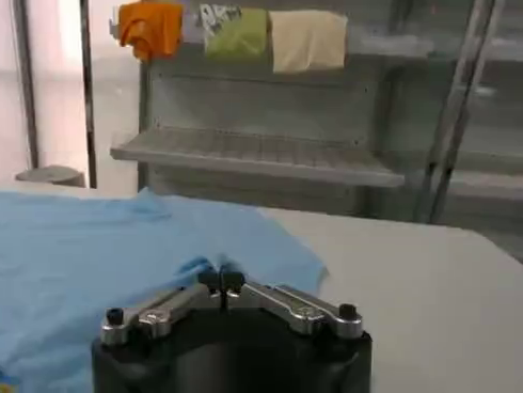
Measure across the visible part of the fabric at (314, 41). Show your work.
Actual size ~ 19.1 cm
Edges: (272, 41), (345, 41)
Size in the image = 345 - 272 = 73 px
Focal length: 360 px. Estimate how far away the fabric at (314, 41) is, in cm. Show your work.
Distance from the camera = focal length * actual size / size in the image = 360 * 19.1 / 73 = 94.2 cm
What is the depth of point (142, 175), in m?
1.511
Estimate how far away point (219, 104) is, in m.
1.394
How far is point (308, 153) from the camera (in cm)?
121.4
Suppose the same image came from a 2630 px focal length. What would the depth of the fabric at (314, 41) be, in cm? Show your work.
Distance from the camera = focal length * actual size / size in the image = 2630 * 19.1 / 73 = 688.1 cm
